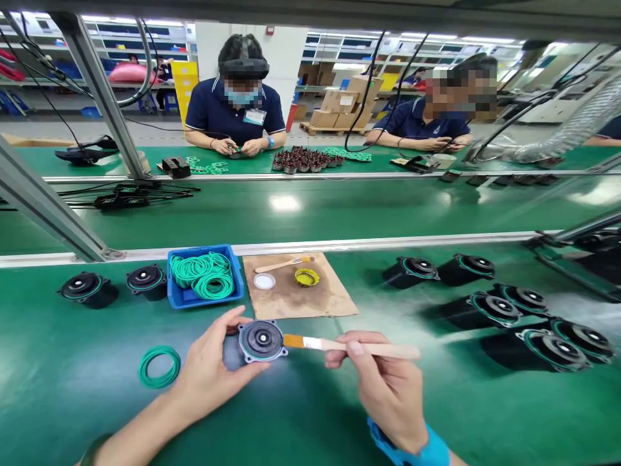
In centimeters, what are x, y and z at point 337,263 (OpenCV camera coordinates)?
(5.2, 9.0, 49.6)

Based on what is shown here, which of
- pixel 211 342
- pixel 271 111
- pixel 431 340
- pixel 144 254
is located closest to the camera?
pixel 211 342

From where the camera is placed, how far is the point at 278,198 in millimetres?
867

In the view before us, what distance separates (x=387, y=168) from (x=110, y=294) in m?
1.148

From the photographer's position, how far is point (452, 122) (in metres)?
1.421

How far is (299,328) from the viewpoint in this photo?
357 mm

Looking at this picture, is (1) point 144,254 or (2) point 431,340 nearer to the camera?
(1) point 144,254

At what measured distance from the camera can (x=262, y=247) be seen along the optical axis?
456 mm

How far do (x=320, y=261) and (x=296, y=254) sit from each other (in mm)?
54

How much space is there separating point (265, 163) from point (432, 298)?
2.581 ft

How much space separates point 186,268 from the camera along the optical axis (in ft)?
1.021

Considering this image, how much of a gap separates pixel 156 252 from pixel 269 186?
549mm

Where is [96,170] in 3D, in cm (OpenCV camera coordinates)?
(-83.4, -34.0, 59.0)

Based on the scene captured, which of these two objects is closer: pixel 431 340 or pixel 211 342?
pixel 211 342

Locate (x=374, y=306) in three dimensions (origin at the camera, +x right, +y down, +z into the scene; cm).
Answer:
(10.8, 18.1, 44.1)

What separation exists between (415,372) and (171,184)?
2.572ft

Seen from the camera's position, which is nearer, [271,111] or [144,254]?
[144,254]

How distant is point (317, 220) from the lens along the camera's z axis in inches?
42.02

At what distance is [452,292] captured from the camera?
54.1 cm

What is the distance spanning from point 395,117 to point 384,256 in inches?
46.20

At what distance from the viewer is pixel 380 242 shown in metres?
0.619

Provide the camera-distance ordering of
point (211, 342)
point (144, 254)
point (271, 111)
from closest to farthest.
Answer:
point (211, 342) < point (144, 254) < point (271, 111)

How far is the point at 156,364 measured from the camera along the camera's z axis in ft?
0.774
